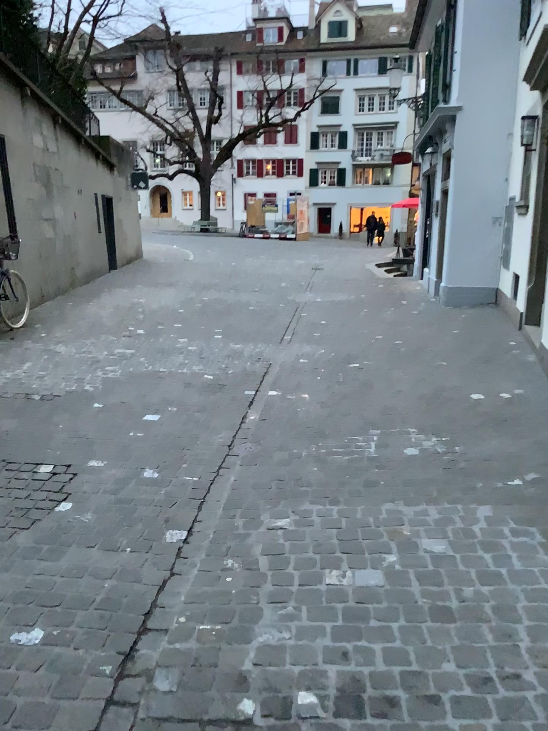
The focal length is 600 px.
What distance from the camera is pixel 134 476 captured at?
126 inches

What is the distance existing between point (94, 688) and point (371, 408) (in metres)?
2.74

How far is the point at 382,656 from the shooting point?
1856mm

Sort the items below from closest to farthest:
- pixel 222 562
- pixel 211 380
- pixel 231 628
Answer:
pixel 231 628 → pixel 222 562 → pixel 211 380

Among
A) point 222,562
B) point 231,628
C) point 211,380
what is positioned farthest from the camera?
point 211,380

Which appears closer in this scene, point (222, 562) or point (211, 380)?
point (222, 562)

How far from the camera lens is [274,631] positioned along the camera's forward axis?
2.00m

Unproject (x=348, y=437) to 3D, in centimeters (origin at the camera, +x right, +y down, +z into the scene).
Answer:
(46, 48, 368)

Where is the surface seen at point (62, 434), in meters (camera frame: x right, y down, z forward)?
(-1.31, 0.48, 3.77)

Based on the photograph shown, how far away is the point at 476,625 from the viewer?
198 centimetres

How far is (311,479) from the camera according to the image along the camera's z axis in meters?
3.14

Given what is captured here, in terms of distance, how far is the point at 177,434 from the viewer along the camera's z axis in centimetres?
379

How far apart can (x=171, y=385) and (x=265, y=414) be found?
1.02 m

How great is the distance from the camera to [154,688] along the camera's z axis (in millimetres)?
1787

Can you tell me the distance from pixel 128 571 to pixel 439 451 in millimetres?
1849

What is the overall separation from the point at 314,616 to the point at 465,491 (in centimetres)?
119

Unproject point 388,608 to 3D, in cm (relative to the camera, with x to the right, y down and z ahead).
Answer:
(40, 86, 208)

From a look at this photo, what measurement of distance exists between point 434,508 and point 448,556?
40cm

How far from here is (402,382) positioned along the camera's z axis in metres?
4.70

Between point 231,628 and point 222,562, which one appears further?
point 222,562

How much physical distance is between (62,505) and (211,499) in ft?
2.31

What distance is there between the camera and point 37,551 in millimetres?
2477
